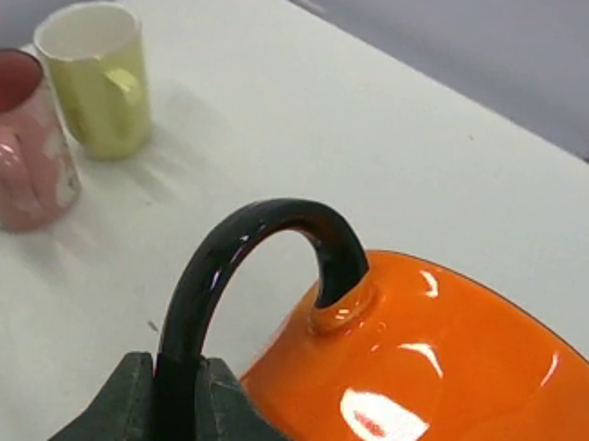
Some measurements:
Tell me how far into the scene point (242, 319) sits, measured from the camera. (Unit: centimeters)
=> 49.7
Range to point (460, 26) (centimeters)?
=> 66.4
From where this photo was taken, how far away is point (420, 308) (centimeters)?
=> 14.6
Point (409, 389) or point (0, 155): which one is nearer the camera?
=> point (409, 389)
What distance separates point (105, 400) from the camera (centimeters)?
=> 11.1
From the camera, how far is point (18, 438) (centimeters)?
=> 42.9
